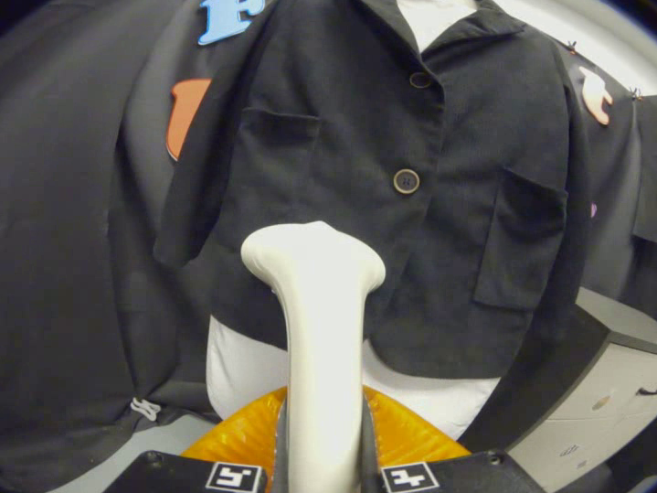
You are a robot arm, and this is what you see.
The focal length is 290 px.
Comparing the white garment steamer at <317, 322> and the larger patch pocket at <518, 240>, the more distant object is the larger patch pocket.
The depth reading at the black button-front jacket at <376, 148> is 244mm.
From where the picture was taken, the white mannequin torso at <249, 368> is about 256mm away.
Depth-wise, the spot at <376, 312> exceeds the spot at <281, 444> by 157mm.
